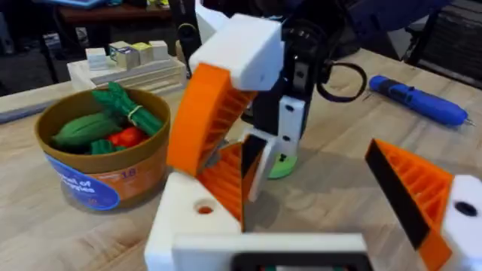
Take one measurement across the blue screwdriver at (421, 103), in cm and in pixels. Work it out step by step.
Physical span ≈ 4.4 cm
Edge pixels: (418, 112), (426, 92)
Span in pixels = √((426 - 418)² + (112 - 92)²) = 22 px
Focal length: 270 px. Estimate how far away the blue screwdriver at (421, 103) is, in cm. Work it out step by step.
Depth = focal length × physical span / span in pixels = 270 × 4.4 / 22 = 54.0 cm
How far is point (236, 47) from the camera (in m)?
0.148
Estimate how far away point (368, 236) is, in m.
0.339
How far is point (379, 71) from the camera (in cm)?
78.2
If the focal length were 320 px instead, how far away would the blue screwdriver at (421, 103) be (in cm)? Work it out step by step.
Depth = focal length × physical span / span in pixels = 320 × 4.4 / 22 = 64.0 cm
